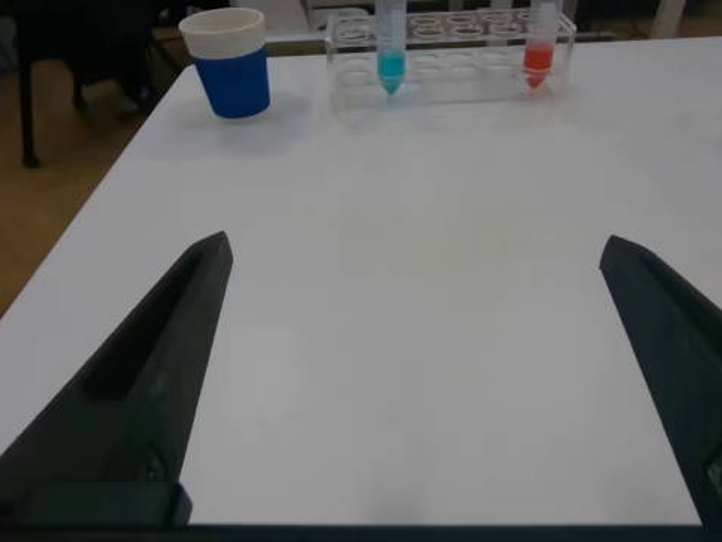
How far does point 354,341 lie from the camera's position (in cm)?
28.2

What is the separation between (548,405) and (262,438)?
14.5 cm

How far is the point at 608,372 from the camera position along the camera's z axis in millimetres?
255

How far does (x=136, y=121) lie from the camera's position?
7.099 feet

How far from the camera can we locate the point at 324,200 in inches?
15.15

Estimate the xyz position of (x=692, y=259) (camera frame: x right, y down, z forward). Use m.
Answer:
(0.220, -0.008, 0.312)

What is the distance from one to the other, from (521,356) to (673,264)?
13.6 centimetres

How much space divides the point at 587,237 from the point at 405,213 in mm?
131

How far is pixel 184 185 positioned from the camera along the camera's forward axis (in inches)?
16.29

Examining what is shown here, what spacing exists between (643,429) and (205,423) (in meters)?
0.218

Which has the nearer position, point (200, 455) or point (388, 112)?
point (200, 455)

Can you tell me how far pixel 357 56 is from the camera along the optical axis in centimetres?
59.7

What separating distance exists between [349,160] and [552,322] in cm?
22.9

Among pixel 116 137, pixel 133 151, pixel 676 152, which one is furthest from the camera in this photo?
pixel 116 137

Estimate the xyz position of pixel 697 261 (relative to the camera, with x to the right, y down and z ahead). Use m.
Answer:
(0.222, -0.006, 0.311)

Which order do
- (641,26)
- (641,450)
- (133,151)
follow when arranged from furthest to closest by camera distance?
(641,26) → (133,151) → (641,450)

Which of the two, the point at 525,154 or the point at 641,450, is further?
the point at 525,154

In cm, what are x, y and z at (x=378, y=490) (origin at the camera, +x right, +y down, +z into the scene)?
(0.8, 9.9, 22.0)

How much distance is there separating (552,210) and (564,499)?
21.5 cm

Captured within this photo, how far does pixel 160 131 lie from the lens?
0.488 meters

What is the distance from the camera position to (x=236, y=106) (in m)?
0.476

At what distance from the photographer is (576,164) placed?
0.403m

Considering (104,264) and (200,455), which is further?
(104,264)
